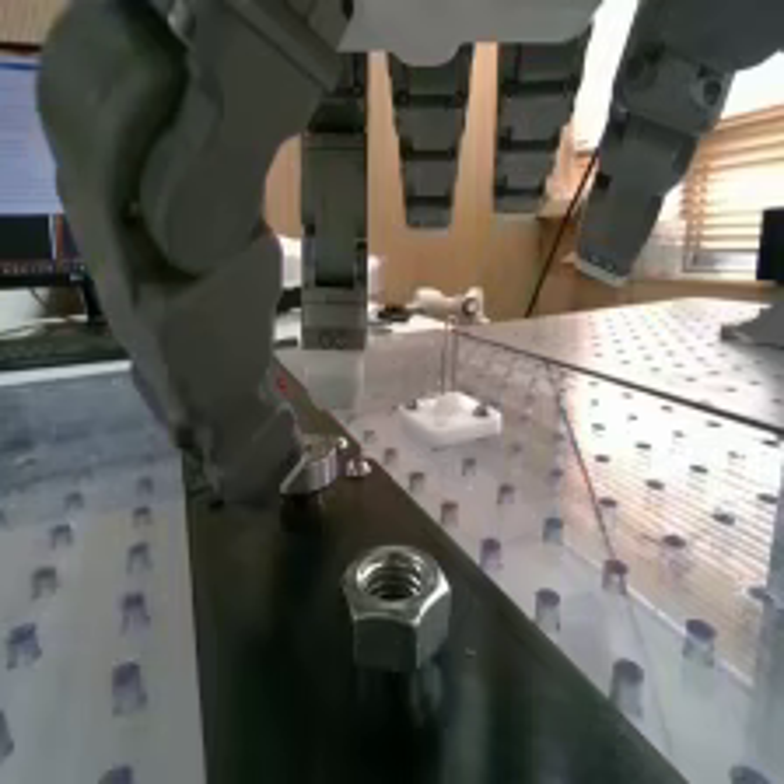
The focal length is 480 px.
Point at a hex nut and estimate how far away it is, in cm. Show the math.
Position in the image: (400, 617)
Edge pixels: (351, 609), (449, 609)
Span in pixels = 449 - 351 = 98 px
True span ≈ 1.8 cm
Depth = focal length × true span / span in pixels = 480 × 1.8 / 98 = 8.8 cm
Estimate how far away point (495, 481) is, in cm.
18.3
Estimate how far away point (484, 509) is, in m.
0.17
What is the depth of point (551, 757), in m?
0.08
